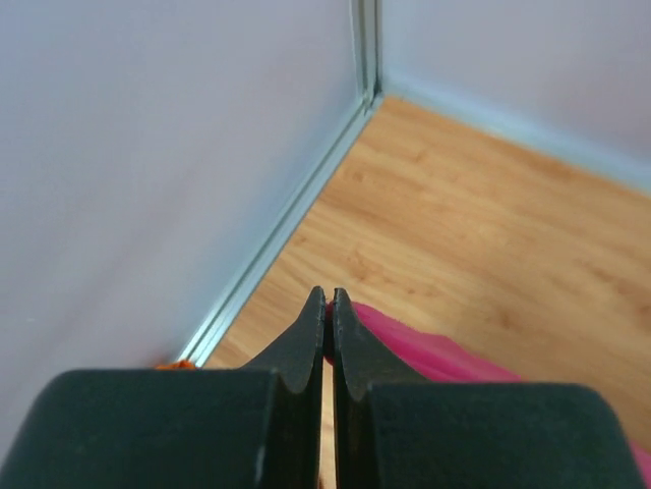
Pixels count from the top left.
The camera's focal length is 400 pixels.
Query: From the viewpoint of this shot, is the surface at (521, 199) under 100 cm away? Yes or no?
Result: yes
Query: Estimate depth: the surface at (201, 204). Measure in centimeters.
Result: Its depth is about 44.2 cm.
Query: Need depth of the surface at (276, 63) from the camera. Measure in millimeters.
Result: The camera is 438 mm from the surface at (276, 63).
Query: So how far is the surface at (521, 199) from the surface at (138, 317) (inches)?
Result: It comes to 19.5 in.
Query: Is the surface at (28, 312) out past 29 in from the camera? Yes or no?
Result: no
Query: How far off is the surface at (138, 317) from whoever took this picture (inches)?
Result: The camera is 17.1 in from the surface at (138, 317).
